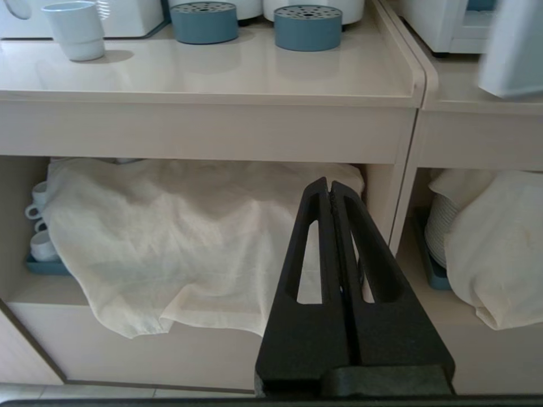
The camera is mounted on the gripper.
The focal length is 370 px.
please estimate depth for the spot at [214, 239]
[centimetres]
It's 77.9cm away.

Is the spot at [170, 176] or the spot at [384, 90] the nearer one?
Going with the spot at [384, 90].

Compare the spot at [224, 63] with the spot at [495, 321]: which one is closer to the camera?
It's the spot at [224, 63].

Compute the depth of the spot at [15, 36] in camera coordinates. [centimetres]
Its depth is about 71.6cm.

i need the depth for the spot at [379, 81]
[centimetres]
That's 49.8cm.

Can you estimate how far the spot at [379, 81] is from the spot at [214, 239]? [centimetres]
Roughly 45.8cm in a straight line.

